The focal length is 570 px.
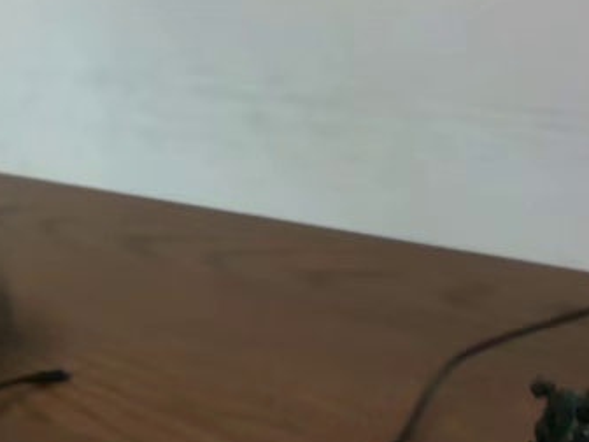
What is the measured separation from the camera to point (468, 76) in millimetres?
550

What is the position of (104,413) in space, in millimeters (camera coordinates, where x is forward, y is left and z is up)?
(387, 136, -137)

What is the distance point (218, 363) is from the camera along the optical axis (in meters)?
0.441

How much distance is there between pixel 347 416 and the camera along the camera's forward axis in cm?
40.0

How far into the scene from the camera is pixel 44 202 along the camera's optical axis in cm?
67.9

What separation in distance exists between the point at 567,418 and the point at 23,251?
1.934ft

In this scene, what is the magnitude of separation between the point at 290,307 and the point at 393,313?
91 mm

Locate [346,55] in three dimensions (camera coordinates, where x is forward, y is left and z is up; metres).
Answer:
(0.567, -0.048, 0.160)

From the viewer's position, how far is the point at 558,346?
48.2 cm

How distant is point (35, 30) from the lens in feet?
2.082

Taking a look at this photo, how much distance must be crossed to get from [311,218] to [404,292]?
0.512 ft

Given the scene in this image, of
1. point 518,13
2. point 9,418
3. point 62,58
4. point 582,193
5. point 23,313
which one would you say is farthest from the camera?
point 62,58

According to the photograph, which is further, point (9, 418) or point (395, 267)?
point (395, 267)

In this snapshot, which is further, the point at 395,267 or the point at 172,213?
the point at 172,213

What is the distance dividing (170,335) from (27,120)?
1.286 feet

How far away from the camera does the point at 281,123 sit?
2.009ft

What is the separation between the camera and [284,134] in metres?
0.617
